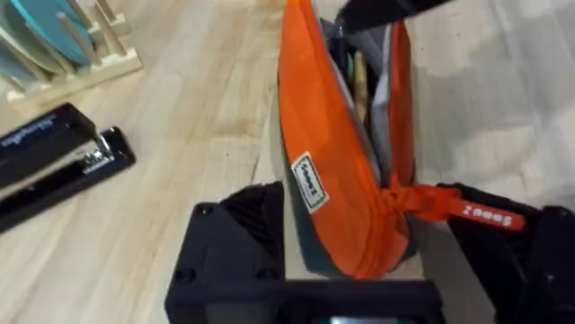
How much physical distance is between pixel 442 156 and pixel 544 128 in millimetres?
93

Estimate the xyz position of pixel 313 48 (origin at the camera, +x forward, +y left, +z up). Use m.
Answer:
(0.207, -0.018, 0.074)

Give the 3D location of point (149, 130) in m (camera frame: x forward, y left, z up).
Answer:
(0.301, 0.125, 0.032)

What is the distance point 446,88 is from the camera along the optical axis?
11.98 inches

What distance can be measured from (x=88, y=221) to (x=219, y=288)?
0.191 m

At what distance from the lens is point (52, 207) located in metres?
0.266

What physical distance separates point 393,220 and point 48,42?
30.7 cm

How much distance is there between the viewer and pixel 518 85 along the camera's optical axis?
0.301 metres

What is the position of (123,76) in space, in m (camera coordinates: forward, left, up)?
(0.341, 0.168, 0.092)

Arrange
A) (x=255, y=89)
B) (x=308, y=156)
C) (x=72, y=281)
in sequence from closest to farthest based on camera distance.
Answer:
(x=308, y=156) < (x=72, y=281) < (x=255, y=89)

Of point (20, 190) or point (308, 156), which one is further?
point (20, 190)

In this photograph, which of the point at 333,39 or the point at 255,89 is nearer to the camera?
the point at 333,39

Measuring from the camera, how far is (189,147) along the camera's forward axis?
0.947 feet

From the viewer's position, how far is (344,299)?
105 mm

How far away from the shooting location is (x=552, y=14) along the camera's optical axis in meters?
0.348

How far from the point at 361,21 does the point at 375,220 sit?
3.70 inches

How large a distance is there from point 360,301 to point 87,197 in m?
0.249

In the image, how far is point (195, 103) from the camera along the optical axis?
31.5 cm

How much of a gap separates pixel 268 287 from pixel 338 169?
87 mm

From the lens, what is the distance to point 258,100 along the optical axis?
311 mm

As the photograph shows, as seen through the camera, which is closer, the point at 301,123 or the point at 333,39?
the point at 301,123

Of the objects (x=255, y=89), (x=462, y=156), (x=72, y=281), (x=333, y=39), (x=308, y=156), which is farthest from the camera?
(x=255, y=89)

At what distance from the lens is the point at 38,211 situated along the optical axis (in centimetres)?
26.1
